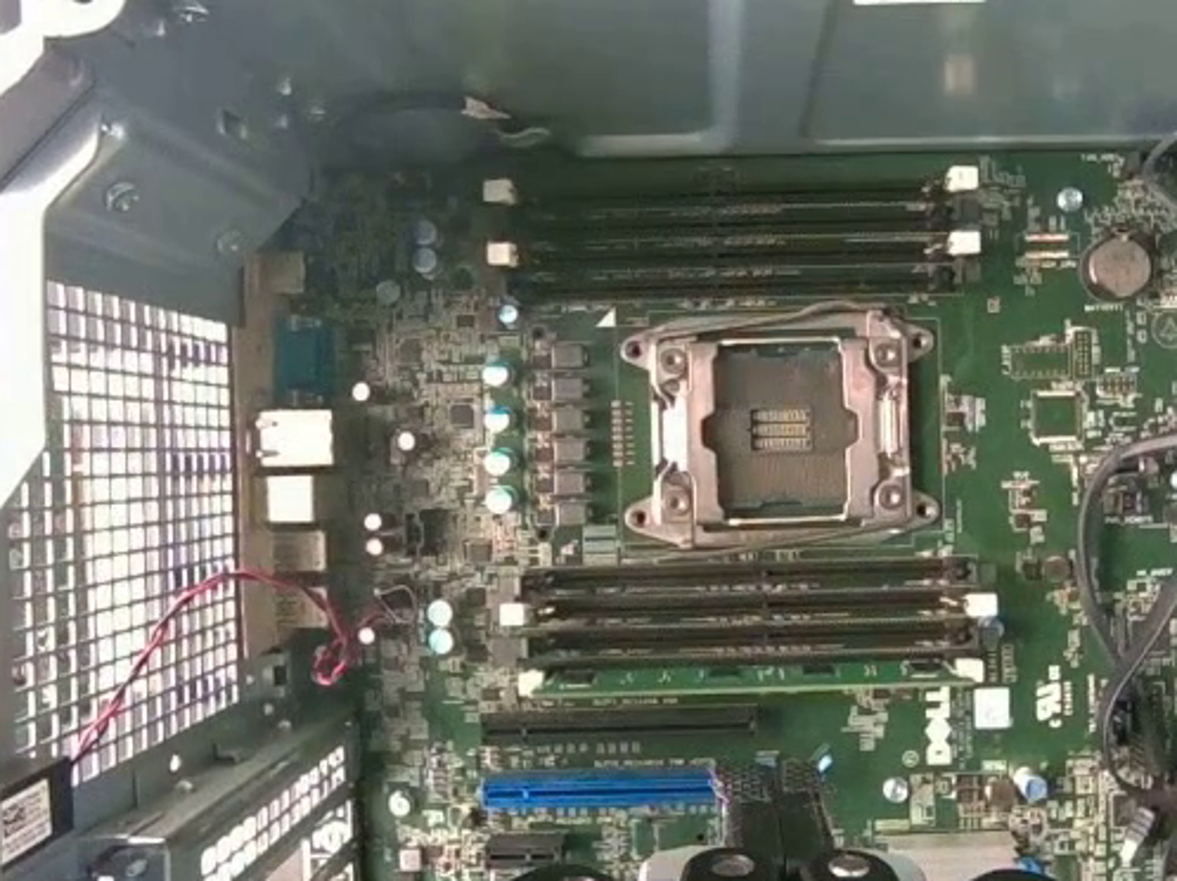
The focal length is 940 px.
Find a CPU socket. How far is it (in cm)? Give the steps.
Pixel: (782, 439)
Endpoints: (651, 431), (907, 422)
Size in pixels = √((907 − 651)² + (431 − 422)²) = 256 px
Real size ≈ 8.4 cm
Depth = focal length × real size ÷ size in pixels = 940 × 8.4 ÷ 256 = 30.8 cm
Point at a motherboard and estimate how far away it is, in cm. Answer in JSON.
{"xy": [718, 448], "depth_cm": 31.0}
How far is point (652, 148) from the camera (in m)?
0.311
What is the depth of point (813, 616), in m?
0.310
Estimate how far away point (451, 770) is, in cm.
31.3
